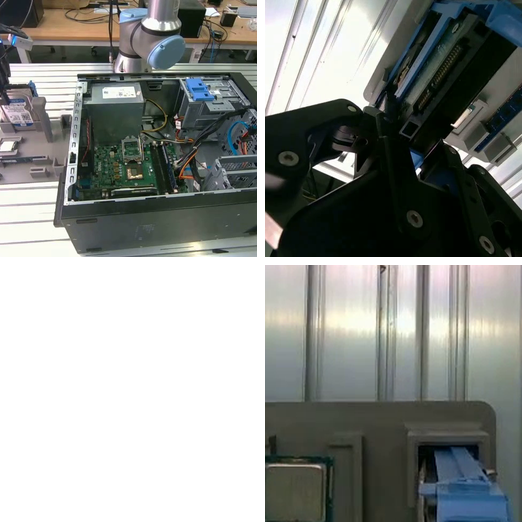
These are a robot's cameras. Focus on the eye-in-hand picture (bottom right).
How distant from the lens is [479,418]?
0.264m

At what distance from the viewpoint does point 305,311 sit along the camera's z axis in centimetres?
27.4

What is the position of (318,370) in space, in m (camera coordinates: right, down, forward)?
(-0.041, -0.013, 0.275)

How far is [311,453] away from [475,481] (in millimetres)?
138

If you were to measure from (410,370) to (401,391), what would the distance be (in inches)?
0.49

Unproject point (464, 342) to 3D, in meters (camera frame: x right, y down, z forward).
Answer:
(0.040, -0.029, 0.272)

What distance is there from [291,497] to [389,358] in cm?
9.0

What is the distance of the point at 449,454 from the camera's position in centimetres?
20.5

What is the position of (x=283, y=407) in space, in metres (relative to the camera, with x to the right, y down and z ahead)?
(-0.058, 0.007, 0.265)

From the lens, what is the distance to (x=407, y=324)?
273mm

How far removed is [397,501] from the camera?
263 millimetres

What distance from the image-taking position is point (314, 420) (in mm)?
264

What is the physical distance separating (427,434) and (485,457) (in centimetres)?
2.9

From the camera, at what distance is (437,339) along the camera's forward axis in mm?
272

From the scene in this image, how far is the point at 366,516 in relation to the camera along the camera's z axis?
26.4 centimetres

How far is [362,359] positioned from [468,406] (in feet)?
0.210

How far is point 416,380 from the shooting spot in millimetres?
272
